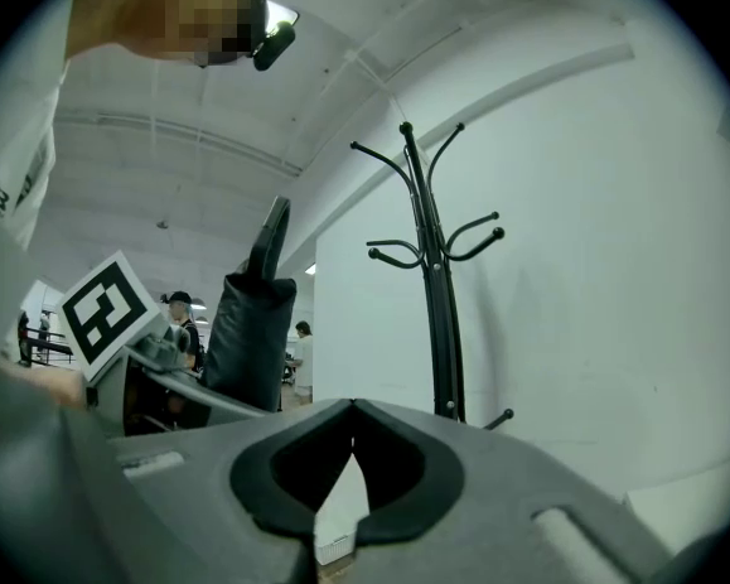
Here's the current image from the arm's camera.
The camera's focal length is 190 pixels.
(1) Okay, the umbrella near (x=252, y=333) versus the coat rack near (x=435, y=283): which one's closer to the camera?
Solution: The umbrella.
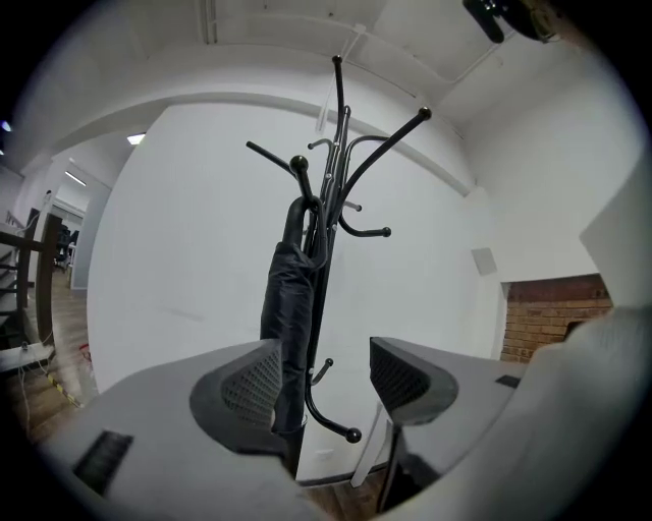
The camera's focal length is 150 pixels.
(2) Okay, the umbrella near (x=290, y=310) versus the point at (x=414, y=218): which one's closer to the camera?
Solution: The umbrella near (x=290, y=310).
